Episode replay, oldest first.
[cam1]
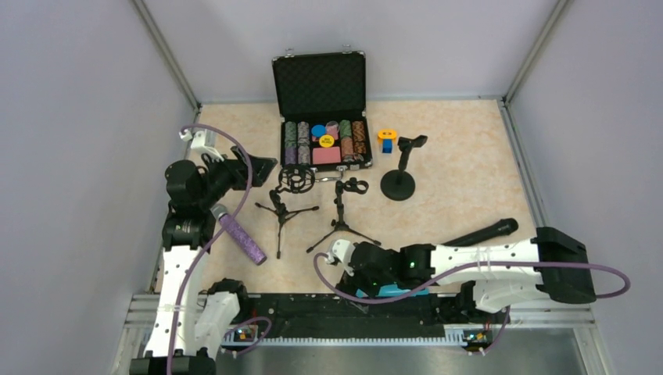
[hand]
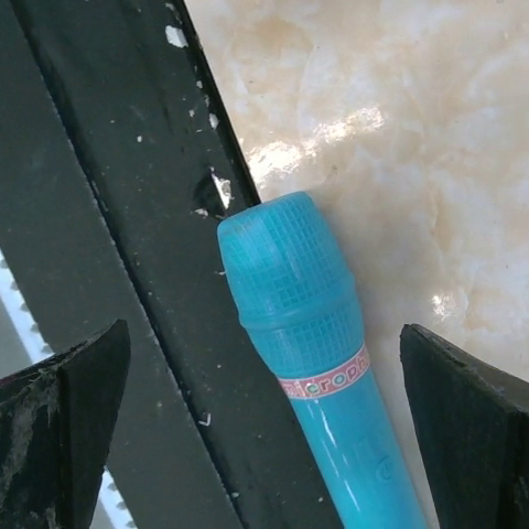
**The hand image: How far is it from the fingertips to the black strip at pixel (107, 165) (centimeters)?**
About 10.7 centimeters

